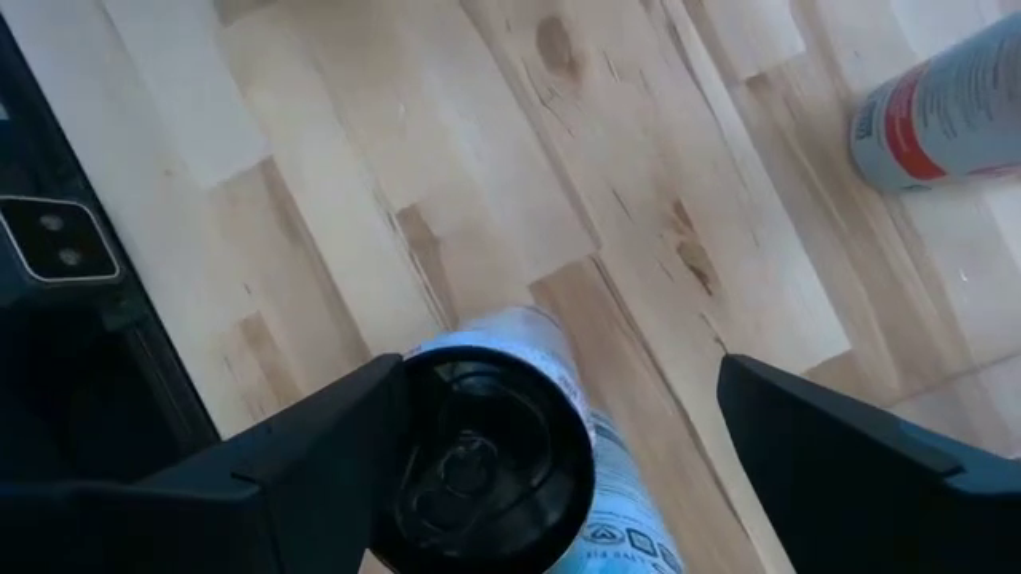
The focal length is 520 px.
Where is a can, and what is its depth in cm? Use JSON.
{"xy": [937, 121], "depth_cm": 19.6}
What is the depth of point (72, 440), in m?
0.280
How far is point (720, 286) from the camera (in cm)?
26.0
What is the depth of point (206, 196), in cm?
27.1
